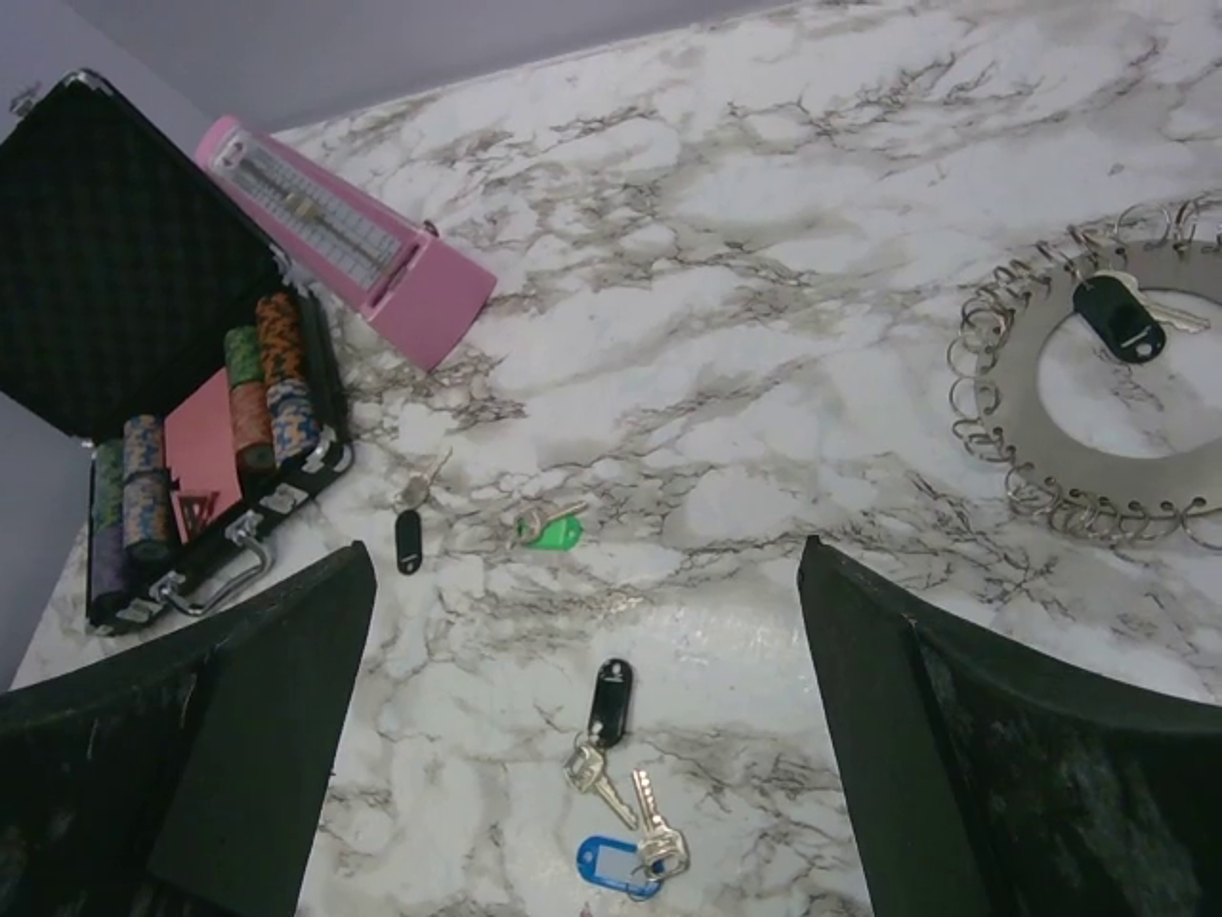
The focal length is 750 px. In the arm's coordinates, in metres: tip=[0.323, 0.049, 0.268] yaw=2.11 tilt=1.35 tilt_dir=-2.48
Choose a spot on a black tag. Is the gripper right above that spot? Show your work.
Black tag: pixel (1121, 323)
Going straight down, the gripper lands at: (864, 705)
Gap right in the picture ≈ 0.145 m
Gap up in the picture ≈ 0.161 m
Picture right, in the arm's axes = (cos(yaw), sin(yaw)) = (cos(2.11), sin(2.11)) = (-0.513, 0.858)
Picture up, in the arm's axes = (-sin(yaw), cos(yaw)) = (-0.858, -0.513)
Move = gap right × picture right + gap up × picture up = 0.145 × (-0.513, 0.858) + 0.161 × (-0.858, -0.513) = (-0.213, 0.042) m
New position = tip + move = (0.323, 0.049) + (-0.213, 0.042) = (0.110, 0.091) m
Length of the move = √((-0.213)² + 0.042²) = 0.217 m
Lined up (within 0.02 m)? 0.217 ≥ 0.02, so no
